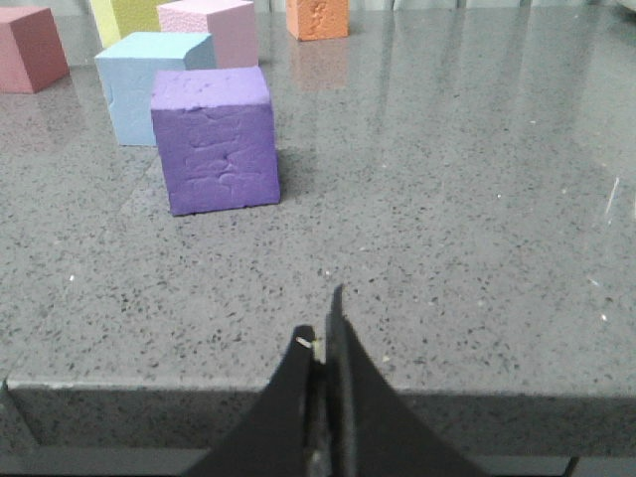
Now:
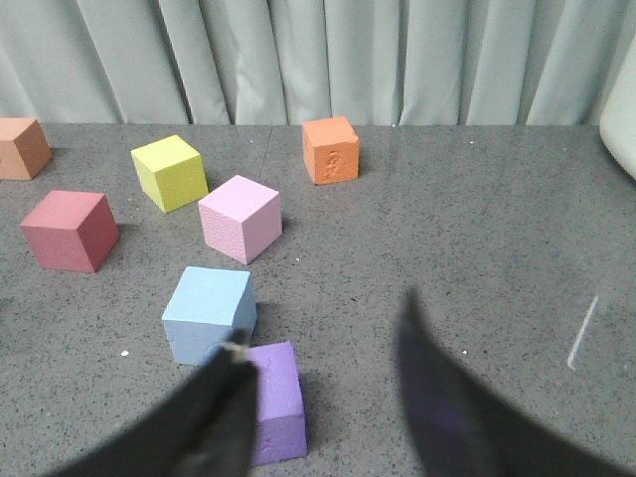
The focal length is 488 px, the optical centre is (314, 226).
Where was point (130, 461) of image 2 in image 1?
on the gripper
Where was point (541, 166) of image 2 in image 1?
[552, 25]
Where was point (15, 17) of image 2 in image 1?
out of view
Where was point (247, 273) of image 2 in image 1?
[207, 35]
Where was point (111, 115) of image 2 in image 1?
[78, 7]
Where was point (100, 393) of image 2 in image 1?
[18, 166]
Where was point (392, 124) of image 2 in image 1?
[385, 8]
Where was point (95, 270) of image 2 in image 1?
[35, 91]
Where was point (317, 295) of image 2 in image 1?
[299, 102]
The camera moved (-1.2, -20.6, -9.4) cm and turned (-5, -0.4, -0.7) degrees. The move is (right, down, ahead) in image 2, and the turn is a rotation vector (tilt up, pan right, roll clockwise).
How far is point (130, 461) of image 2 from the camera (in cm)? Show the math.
Same point in image 1: it moves with the camera, so can't triangulate
Estimated depth ≈ 6.6 cm
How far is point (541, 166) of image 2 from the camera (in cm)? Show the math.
Same point in image 1: (552, 25)
Lens distortion: small
With the camera's turn undone = (552, 25) rotated by (5, 0.4, 0.7) degrees = (569, -24)
Shift in y = -24 - 166 = -190 px
Pixels from centre = -24 - 226 = -250 px
Depth = (focal length * move down - pixels from centre * move ahead) / shift = (488 * (-20.6) - (-250) * (-9.4)) / (-190) = (-10052.8 - 2350) / (-190) = -12402.8 / (-190) = 65.3 cm
